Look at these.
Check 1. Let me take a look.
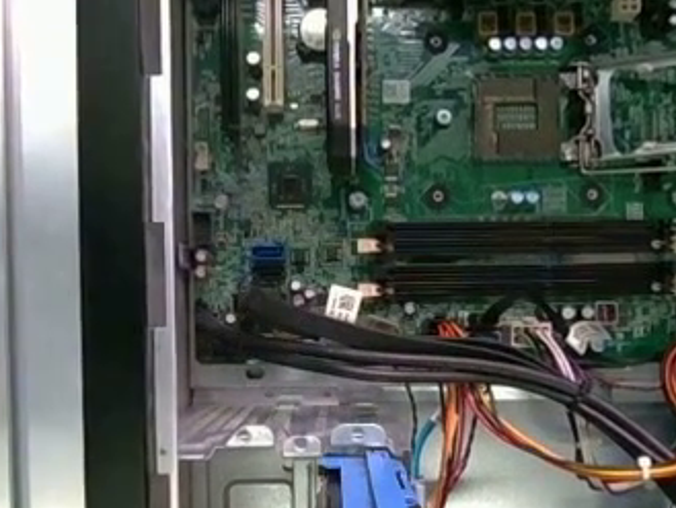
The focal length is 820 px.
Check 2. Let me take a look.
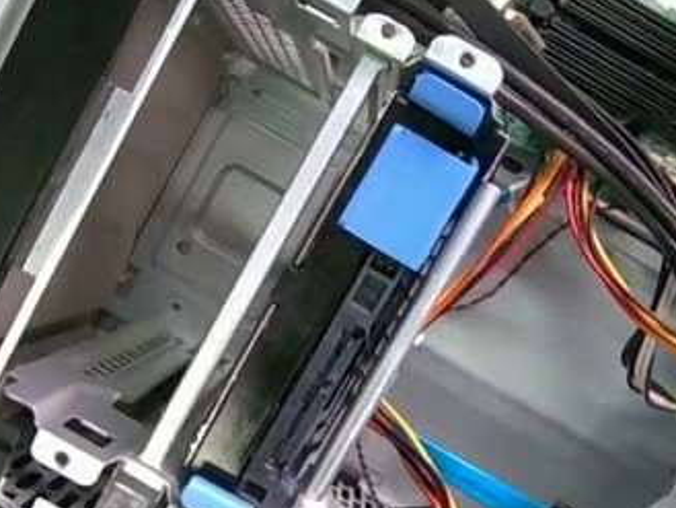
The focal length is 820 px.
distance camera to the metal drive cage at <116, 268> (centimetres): 31.0
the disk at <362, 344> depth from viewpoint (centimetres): 19.0
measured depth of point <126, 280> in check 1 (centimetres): 23.9
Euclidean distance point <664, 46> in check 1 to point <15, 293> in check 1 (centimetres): 34.5
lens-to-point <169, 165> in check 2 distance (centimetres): 31.5
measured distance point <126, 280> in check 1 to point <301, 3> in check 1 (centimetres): 20.8
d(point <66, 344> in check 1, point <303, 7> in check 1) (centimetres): 20.4
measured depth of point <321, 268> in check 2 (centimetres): 18.7
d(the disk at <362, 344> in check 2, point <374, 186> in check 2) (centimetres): 3.7
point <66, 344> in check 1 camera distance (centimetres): 41.3
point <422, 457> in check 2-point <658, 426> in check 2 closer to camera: point <422, 457> in check 2
